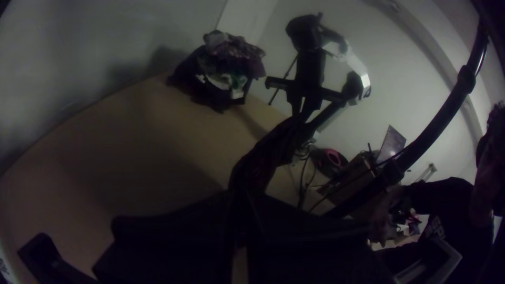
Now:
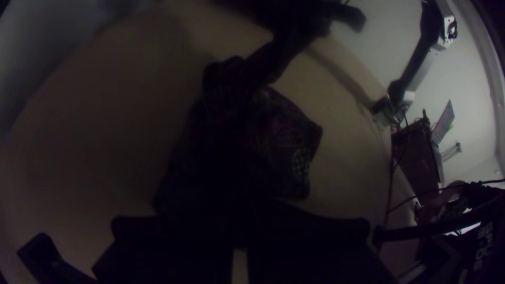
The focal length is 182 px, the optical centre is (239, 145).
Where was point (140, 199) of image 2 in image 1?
[108, 186]
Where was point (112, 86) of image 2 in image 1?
[103, 134]
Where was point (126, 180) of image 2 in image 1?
[104, 177]
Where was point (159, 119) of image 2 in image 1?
[123, 153]
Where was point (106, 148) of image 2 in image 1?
[97, 162]
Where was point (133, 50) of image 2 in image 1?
[115, 116]
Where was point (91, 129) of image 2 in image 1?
[90, 153]
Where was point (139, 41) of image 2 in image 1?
[119, 111]
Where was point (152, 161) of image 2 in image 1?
[117, 171]
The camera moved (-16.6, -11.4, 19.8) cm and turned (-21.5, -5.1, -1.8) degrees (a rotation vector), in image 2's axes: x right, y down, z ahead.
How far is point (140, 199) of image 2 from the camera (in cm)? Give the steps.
Match in image 1: (108, 186)
Lens distortion: too large to triangulate
Depth by eye ≈ 18.7 cm
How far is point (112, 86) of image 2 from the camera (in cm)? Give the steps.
Match in image 1: (103, 134)
Lens distortion: too large to triangulate
Depth by eye ≈ 22.2 cm
